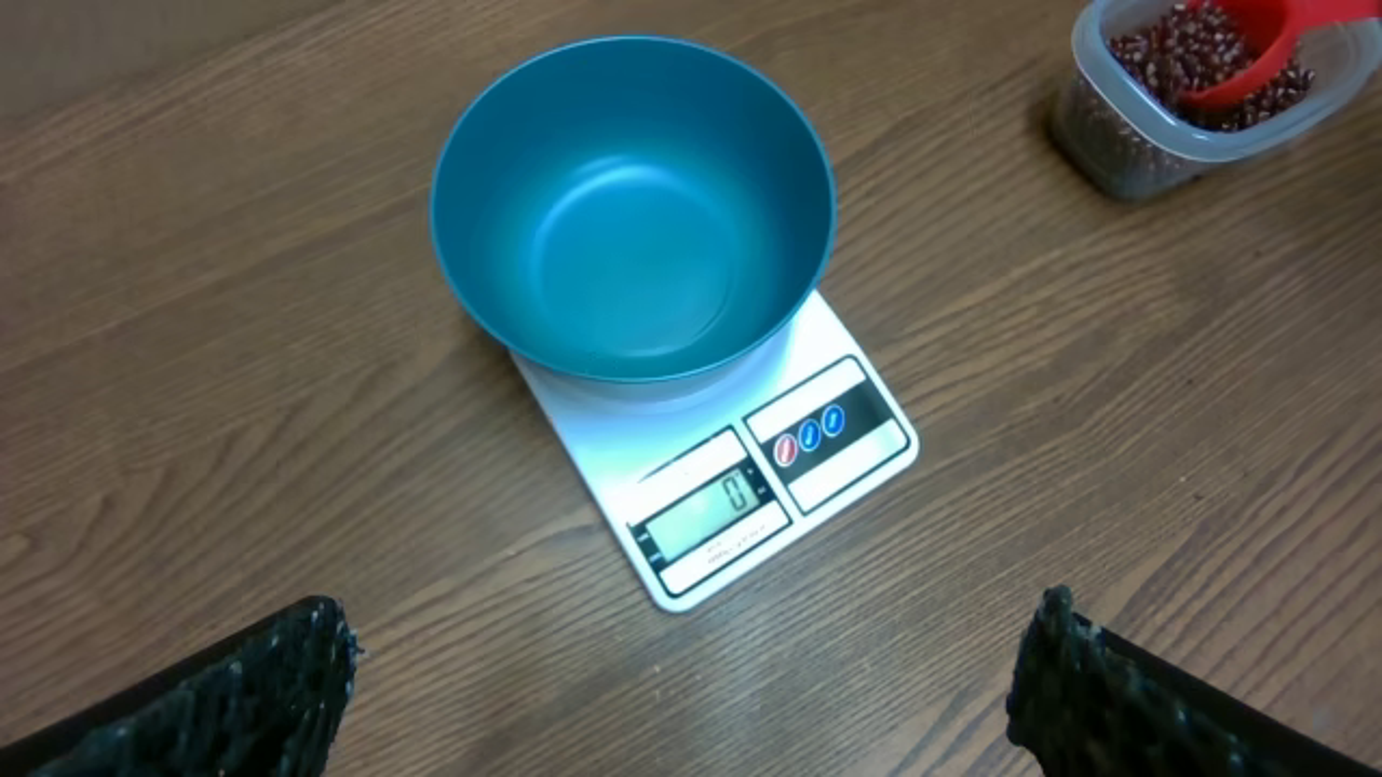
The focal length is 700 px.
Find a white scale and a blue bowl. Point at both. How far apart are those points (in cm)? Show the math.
White scale: at (726, 456), depth ≈ 33.7 cm
Blue bowl: at (635, 184), depth ≈ 36.1 cm
Offset in the image plane ≈ 14.5 cm
Depth offset = 36.1 - 33.7 = 2.4 cm
Distance = √(offset in the image plane² + depth offset²) = √(14.5² + 2.4²) = 14.7 cm
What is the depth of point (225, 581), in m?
0.33
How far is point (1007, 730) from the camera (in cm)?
31.8
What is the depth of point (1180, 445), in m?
0.37
